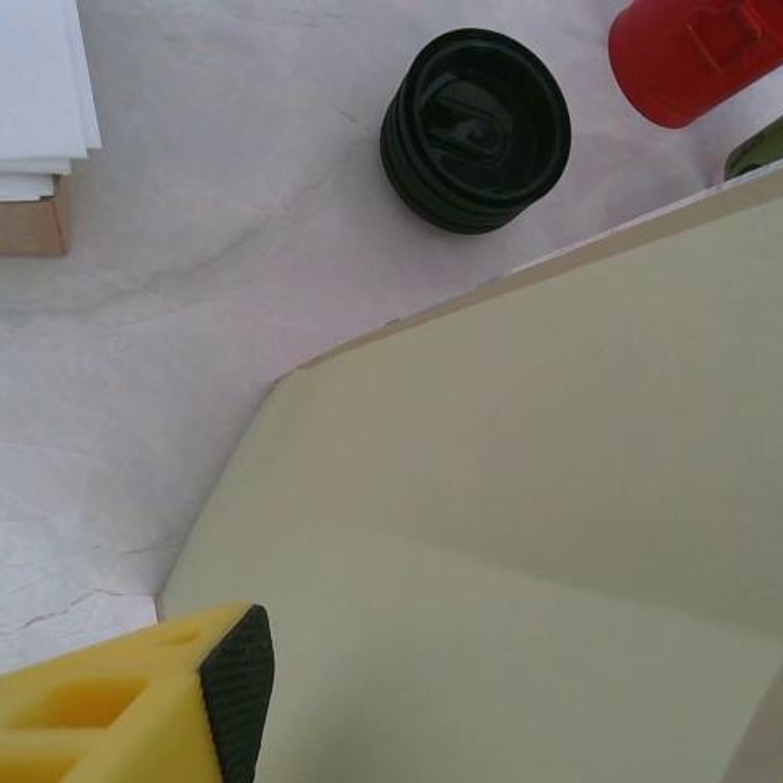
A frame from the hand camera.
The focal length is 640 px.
Any idea how wide the separate black plastic lid is? Give it in m. Tell me briefly.
About 0.089 m.
How far back from the lens is the separate black plastic lid? Give it in m. Answer in a sentence.
I'd say 0.325 m.
